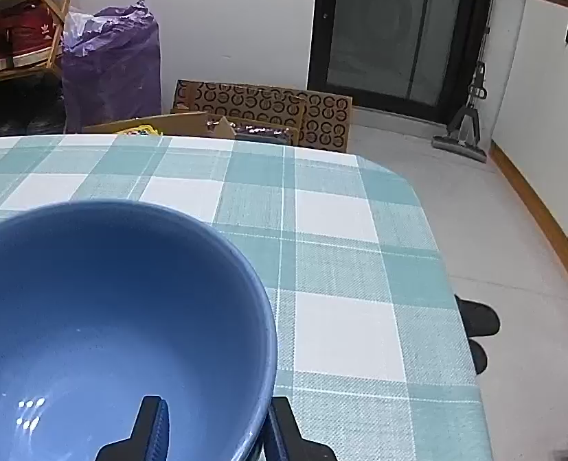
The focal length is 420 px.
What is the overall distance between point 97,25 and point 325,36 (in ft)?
3.64

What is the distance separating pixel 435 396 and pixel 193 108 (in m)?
1.05

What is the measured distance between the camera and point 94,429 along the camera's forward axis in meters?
0.17

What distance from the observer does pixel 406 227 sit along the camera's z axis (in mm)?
407

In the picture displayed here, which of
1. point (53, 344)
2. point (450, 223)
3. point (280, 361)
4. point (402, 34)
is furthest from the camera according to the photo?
point (402, 34)

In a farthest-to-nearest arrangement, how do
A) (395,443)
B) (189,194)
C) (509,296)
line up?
(509,296) → (189,194) → (395,443)

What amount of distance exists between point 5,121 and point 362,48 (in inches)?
55.98

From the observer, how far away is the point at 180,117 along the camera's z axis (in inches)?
37.72

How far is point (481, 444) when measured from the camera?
0.730 feet

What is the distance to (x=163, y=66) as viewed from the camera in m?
1.12

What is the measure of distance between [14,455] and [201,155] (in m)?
0.39

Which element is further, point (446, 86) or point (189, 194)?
point (446, 86)

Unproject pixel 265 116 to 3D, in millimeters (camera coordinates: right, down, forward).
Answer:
(-43, -318, 1143)

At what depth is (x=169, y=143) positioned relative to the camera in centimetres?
49.6

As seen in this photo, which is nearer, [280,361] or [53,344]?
[53,344]

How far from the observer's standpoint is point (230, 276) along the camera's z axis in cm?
16.4

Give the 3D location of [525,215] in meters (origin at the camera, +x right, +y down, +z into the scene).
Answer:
(0.965, -0.102, 1.483)

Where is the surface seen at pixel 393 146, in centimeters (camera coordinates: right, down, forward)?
(47.4, -36.9, 175.0)

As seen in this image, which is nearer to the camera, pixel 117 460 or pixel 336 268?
pixel 117 460

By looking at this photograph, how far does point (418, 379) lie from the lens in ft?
0.85

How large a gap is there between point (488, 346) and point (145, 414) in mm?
985

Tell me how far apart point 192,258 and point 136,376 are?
0.07m

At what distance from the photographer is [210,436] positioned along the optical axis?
0.479ft
